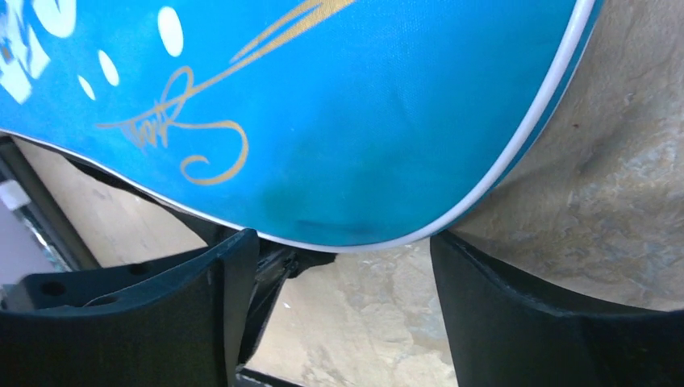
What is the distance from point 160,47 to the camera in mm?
157

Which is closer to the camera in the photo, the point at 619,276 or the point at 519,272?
the point at 519,272

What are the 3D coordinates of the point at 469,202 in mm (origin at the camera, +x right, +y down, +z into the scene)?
(39, 1, 113)

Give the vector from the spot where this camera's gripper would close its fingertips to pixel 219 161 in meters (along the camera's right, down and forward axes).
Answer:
(-0.059, -0.033, 0.014)

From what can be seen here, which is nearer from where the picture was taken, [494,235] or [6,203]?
[494,235]

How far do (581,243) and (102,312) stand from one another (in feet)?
0.440

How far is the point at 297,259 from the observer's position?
0.191 meters

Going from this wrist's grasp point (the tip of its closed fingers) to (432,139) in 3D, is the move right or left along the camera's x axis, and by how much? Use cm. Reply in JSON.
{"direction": "right", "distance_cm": 2.8}

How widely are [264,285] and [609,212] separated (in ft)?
0.495

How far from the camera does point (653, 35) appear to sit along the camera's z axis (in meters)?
0.084

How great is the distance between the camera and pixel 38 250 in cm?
63.7

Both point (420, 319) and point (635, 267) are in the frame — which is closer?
point (635, 267)

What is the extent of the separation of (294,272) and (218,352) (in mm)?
93

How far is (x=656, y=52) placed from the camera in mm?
85

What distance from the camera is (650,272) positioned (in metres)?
0.108

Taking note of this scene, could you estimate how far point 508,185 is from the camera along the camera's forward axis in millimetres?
123

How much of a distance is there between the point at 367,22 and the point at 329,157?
0.047 metres

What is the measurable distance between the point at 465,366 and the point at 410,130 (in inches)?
3.04

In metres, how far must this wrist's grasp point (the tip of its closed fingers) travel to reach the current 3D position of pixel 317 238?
0.012

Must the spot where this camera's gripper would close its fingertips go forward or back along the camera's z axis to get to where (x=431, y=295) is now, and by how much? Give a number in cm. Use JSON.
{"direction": "forward", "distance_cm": 2.0}

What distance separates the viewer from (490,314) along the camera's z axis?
0.091 metres

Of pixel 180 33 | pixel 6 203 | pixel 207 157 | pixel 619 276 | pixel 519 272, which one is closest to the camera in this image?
pixel 519 272

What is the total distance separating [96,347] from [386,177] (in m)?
0.091

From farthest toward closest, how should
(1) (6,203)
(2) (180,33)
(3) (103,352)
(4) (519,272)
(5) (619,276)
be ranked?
(1) (6,203) → (2) (180,33) → (5) (619,276) → (4) (519,272) → (3) (103,352)

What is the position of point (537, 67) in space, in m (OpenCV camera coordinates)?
(0.048, -0.033, 0.088)

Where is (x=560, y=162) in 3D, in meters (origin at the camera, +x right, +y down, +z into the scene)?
(0.066, -0.012, 0.109)

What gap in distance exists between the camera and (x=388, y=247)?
13.7 cm
